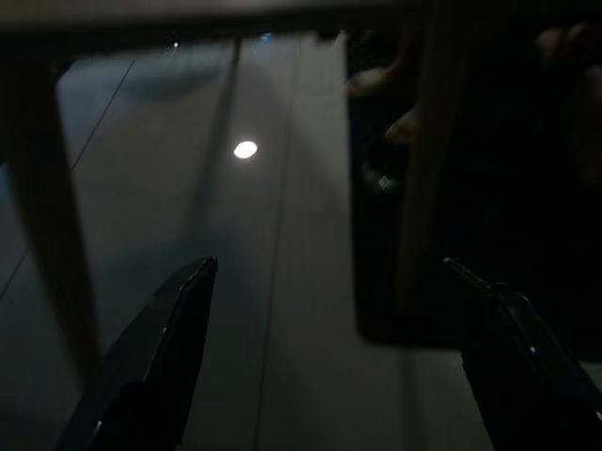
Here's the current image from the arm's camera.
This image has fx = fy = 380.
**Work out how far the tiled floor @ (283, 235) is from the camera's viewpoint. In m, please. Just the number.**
0.927

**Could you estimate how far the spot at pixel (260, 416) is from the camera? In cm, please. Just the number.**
71.2

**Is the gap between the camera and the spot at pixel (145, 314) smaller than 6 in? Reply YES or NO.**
YES

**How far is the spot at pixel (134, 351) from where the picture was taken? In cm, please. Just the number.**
7.0

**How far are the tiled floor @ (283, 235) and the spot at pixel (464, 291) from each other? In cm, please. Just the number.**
83.6

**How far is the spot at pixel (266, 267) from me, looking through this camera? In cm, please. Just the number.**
87.6

